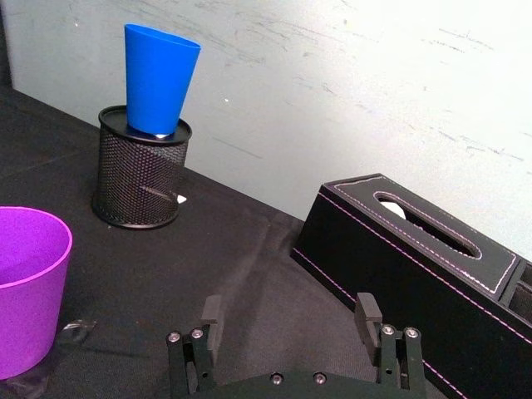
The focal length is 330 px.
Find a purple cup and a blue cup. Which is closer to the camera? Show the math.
Purple cup: at (36, 238), depth ≈ 19.4 cm
Blue cup: at (161, 58), depth ≈ 25.9 cm
Compare the depths: 19.4 < 25.9
Closer to the camera: purple cup
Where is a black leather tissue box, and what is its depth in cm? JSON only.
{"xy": [440, 278], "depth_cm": 25.3}
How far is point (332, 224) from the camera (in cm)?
31.9
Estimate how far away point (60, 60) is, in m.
0.816
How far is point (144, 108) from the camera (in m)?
0.283
